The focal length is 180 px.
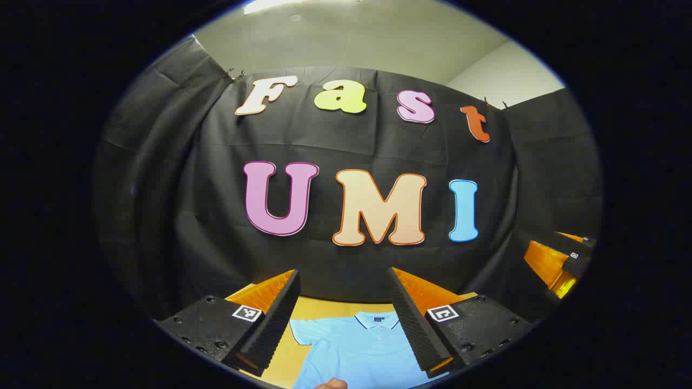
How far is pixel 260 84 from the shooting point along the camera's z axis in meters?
0.732

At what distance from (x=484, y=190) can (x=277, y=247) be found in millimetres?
888

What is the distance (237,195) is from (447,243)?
84.5cm

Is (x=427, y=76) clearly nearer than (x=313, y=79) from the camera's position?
No

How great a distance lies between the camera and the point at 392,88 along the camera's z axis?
69.7 centimetres

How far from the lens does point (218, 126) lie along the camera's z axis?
0.639 m

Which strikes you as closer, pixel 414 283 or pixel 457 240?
pixel 414 283

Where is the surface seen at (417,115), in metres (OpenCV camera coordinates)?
(0.326, -0.423, 0.660)

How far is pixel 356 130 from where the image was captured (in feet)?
2.130

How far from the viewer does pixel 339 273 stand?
1.904ft

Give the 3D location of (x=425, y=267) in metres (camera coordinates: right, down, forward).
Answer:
(0.297, 0.298, 0.552)

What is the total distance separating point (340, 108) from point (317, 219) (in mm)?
548

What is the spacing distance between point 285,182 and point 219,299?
56.9cm

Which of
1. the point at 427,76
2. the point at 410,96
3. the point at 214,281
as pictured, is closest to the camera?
the point at 214,281

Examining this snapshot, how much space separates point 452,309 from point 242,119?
0.973 meters

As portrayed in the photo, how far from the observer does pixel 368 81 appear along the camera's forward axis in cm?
71.2

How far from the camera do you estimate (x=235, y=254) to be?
0.579 m

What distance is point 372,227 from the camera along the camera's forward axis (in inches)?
22.95

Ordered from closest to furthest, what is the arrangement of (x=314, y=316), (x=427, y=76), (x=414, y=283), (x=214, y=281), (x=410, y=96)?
(x=414, y=283) → (x=314, y=316) → (x=214, y=281) → (x=410, y=96) → (x=427, y=76)

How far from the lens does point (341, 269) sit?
1.904 feet

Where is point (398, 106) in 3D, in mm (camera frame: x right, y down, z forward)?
(241, -479, 674)

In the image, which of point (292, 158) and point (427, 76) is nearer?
point (292, 158)

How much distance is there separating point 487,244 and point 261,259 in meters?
0.957
